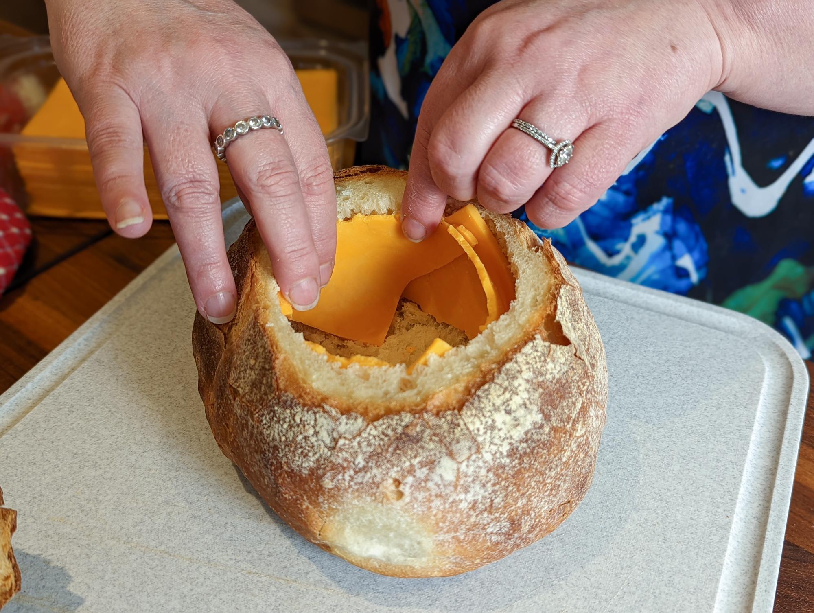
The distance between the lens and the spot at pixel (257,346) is 0.31 m.
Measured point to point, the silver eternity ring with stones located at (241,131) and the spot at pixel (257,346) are 0.07 m apart.
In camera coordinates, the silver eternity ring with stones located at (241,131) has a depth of 0.30 m.
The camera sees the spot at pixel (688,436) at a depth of 0.37 m.
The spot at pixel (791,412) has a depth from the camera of 0.38 m.
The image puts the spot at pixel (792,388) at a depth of 0.39 m.
